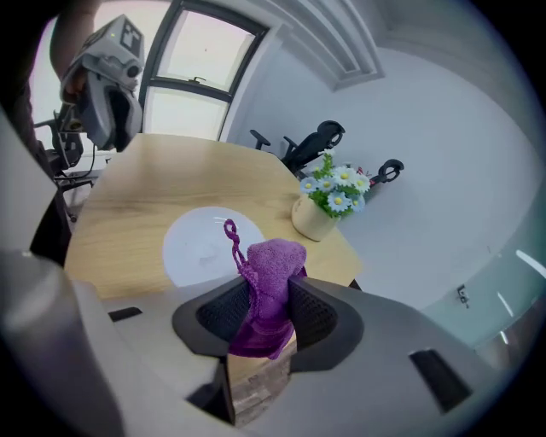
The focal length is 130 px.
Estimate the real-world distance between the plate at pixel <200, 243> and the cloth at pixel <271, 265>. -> 12.3cm.
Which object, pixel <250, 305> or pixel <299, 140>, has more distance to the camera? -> Pixel <299, 140>.
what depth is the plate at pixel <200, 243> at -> 17.1cm.
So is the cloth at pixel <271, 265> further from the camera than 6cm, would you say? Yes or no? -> Yes.
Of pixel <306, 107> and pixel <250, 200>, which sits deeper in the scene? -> Pixel <306, 107>.
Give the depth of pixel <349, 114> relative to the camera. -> 112.0cm.
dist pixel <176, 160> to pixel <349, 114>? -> 174.5cm.
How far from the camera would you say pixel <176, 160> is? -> 27.5cm.
